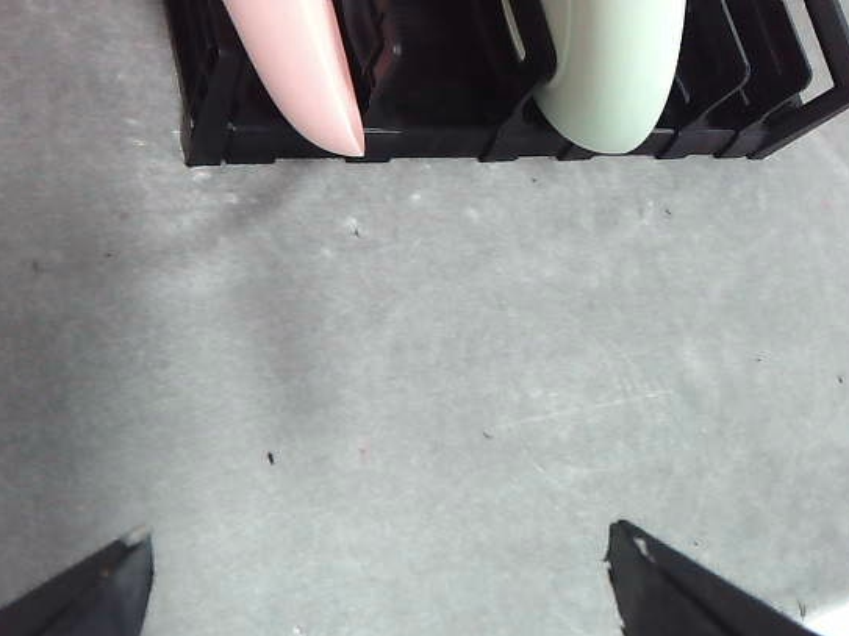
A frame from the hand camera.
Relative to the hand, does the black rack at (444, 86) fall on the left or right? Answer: right
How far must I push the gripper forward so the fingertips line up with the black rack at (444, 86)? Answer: about 12.6 in
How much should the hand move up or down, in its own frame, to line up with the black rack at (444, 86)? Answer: up: 3.3 in
